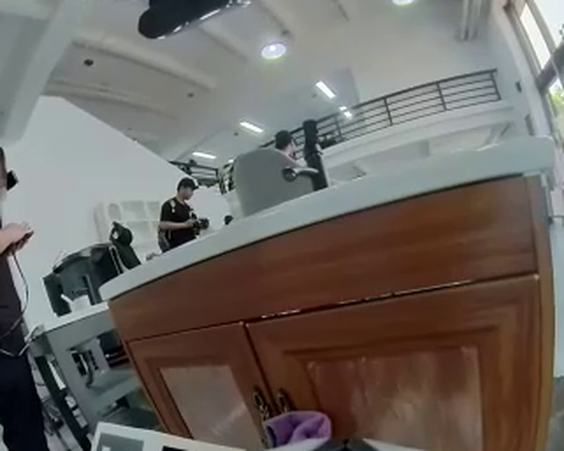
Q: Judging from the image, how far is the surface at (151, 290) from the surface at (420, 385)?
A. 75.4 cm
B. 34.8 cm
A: B
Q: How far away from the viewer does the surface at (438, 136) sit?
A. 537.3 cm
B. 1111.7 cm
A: A
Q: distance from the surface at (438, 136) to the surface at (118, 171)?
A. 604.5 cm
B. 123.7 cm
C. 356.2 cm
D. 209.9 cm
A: A
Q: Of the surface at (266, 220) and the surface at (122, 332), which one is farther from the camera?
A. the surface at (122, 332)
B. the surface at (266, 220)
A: A
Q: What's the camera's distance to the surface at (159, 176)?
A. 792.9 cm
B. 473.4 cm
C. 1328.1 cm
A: B
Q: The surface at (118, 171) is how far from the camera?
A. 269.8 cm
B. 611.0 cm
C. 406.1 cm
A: C
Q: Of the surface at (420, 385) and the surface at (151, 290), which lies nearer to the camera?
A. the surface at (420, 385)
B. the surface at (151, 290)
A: A
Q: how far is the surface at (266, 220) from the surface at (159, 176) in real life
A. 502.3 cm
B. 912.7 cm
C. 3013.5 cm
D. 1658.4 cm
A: A
